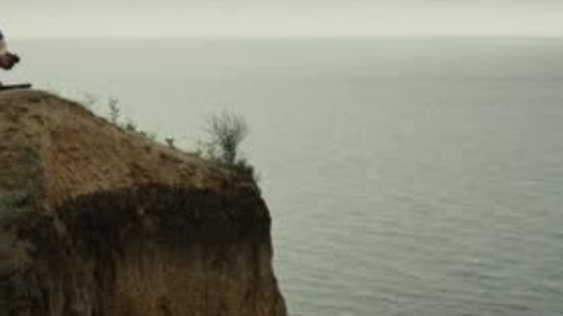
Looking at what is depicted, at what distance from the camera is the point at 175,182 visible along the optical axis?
17720 mm

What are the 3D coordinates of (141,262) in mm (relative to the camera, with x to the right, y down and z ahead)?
(-2192, 1643, 16811)

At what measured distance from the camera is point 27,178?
50.0ft

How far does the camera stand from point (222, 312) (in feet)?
58.9

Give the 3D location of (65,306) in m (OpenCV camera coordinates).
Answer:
(-3.02, 2.08, 14.83)

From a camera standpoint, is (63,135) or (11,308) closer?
(11,308)

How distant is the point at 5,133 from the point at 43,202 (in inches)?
70.5

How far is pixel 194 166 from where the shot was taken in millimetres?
18346

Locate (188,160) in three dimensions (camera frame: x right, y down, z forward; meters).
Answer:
(-1.60, 0.03, 18.40)

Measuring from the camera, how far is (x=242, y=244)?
18.5 m

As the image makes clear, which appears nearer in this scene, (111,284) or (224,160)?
(111,284)

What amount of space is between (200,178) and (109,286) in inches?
111

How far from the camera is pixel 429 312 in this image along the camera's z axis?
44.5 meters

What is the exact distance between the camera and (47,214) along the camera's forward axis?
1472cm

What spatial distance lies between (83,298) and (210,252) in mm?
3236

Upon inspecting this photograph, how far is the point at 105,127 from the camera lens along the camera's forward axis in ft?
57.0

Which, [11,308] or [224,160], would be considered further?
[224,160]

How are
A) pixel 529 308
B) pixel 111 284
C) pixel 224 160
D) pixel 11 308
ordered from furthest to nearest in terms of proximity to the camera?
1. pixel 529 308
2. pixel 224 160
3. pixel 111 284
4. pixel 11 308

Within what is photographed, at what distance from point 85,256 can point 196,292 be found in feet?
7.98

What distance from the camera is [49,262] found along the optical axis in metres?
14.4

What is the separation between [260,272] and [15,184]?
5.29 meters

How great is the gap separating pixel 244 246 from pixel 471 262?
36.4 meters

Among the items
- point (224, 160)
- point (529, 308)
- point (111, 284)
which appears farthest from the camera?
point (529, 308)
